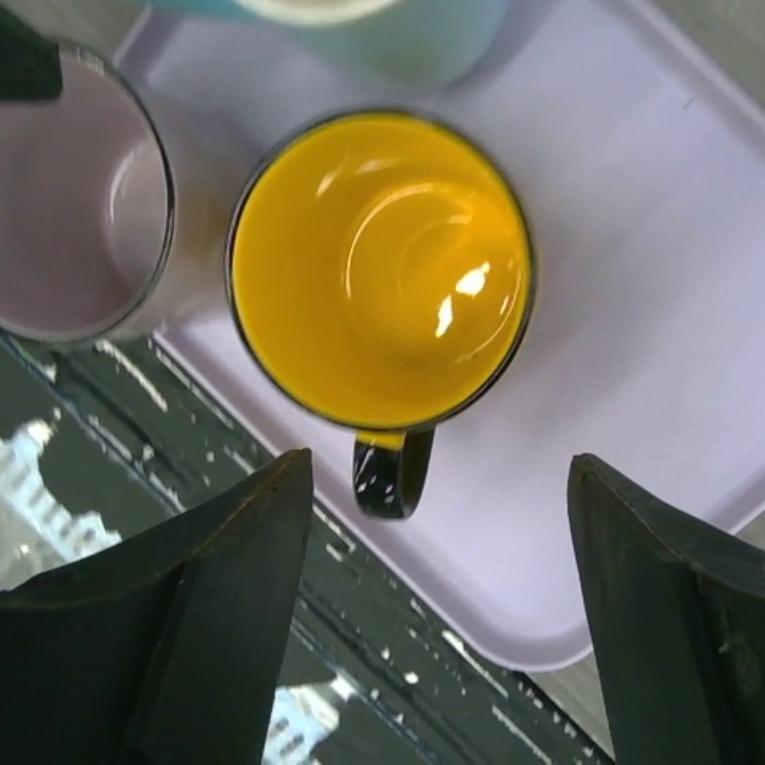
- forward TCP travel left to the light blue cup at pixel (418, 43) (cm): 10.4
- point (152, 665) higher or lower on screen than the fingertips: lower
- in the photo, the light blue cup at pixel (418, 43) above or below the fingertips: above
